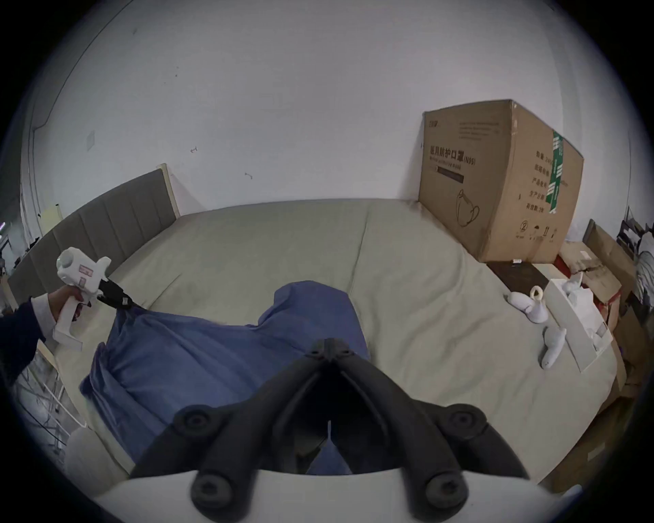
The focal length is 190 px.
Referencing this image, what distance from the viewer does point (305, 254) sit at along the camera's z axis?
0.539m

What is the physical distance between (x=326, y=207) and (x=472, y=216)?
1.970 feet

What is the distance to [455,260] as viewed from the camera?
0.489 metres

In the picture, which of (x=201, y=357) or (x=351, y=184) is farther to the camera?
(x=351, y=184)

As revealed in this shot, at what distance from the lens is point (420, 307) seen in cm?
35.8

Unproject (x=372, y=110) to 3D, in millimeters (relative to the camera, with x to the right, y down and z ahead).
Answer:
(218, -734, 732)

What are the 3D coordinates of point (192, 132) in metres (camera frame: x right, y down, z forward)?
(-0.762, -0.733, 0.762)

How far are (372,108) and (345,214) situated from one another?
1.854 feet

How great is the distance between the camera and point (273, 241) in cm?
61.2

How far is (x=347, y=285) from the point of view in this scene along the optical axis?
0.426 m

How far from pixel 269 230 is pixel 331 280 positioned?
1.198ft

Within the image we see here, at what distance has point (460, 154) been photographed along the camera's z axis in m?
0.521

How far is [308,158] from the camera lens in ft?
2.914

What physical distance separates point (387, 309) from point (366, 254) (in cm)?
19.6

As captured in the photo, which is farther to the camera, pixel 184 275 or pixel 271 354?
pixel 184 275

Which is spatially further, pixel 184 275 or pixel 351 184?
pixel 351 184

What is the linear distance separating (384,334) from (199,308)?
0.398 m

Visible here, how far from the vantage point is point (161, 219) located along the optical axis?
2.869ft

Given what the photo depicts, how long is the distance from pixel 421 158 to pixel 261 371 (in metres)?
1.109

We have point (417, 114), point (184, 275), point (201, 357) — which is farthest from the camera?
point (417, 114)

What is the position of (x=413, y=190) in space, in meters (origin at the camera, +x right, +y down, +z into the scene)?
(0.477, -0.395, 0.961)

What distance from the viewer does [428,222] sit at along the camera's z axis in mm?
704

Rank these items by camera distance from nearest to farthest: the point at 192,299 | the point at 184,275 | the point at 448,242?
the point at 192,299 < the point at 184,275 < the point at 448,242
